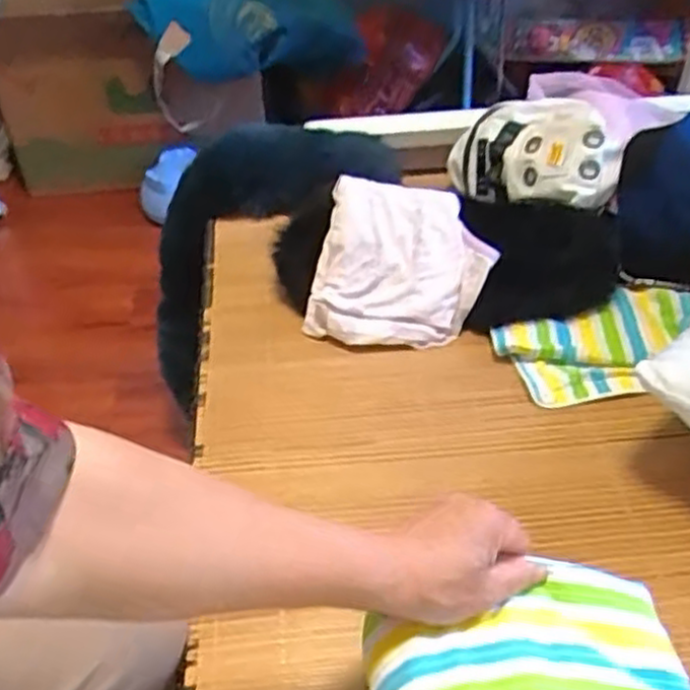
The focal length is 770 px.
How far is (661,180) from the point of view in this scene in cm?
79.8

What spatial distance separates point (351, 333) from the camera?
79.4 cm

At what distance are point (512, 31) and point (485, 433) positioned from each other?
138.8cm

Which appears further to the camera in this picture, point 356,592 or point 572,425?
point 572,425

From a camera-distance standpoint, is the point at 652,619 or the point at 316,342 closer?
the point at 652,619

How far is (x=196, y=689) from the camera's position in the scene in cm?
53.9

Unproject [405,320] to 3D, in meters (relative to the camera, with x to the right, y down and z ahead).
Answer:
(0.062, -0.026, 0.791)

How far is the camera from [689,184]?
78.3 centimetres

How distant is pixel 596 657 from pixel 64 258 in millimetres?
1606

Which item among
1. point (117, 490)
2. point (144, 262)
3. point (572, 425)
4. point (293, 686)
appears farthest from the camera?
point (144, 262)

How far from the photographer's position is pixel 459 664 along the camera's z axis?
1.435 ft

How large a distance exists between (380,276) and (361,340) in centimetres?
6.9

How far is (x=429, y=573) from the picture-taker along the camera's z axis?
1.441 ft

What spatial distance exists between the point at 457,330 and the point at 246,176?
34.7 cm

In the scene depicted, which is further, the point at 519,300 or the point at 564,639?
the point at 519,300

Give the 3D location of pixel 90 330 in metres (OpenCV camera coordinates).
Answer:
(-0.516, -0.030, 1.560)

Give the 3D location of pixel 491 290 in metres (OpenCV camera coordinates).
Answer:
(0.153, -0.057, 0.803)

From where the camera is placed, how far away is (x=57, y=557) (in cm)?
32.0

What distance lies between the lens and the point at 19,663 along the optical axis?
1.600ft

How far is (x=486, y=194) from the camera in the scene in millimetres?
902

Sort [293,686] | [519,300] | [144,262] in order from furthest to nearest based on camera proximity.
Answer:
[144,262] > [519,300] > [293,686]

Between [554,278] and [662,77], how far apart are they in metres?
1.169

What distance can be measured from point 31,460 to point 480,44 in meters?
1.878
